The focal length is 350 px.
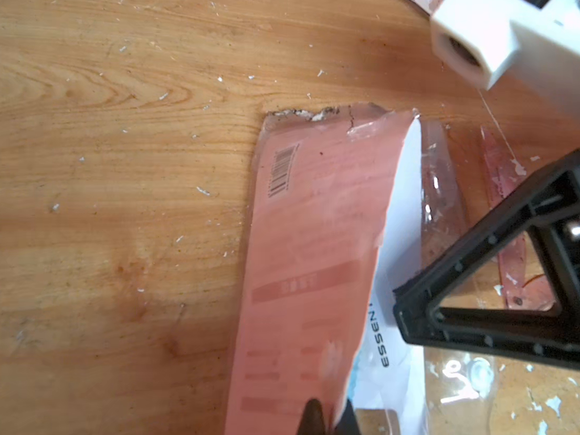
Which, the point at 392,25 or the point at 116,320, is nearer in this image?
the point at 116,320

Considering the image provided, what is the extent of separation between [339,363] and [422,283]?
49 millimetres

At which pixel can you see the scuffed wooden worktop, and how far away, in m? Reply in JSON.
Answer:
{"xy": [35, 185], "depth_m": 0.167}

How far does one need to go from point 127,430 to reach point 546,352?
14.9cm

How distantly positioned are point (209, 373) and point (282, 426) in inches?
2.00

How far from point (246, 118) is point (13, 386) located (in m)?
0.148

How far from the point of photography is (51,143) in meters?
0.177

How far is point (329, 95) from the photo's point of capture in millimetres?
223

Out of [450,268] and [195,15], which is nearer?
[450,268]

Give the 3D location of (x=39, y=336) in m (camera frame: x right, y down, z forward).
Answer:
(-0.093, 0.042, 0.144)

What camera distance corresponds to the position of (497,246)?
114 mm

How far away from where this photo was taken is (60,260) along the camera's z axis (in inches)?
6.15

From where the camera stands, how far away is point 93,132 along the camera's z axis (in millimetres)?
183

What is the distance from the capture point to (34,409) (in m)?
0.134

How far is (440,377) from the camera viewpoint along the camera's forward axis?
16.2 centimetres

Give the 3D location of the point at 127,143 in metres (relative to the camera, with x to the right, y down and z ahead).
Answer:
(-0.079, -0.034, 0.184)

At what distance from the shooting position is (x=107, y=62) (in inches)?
7.95

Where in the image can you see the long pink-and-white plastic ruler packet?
(308,239)

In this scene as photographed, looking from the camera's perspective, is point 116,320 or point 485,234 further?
point 116,320
